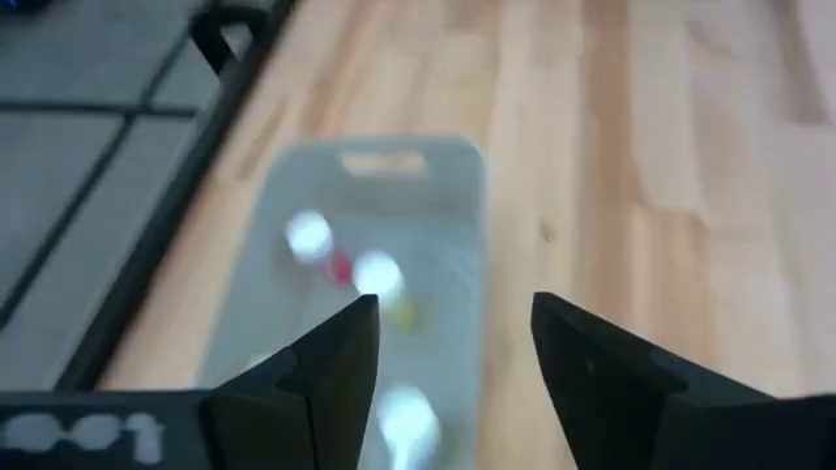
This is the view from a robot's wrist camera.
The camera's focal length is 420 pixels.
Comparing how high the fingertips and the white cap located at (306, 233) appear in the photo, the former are lower.
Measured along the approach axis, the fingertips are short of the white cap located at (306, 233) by 15.1cm.
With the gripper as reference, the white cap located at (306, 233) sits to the left.
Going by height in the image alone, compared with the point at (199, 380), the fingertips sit higher.
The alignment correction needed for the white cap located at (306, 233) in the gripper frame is 8.2cm left and 3.0cm down.
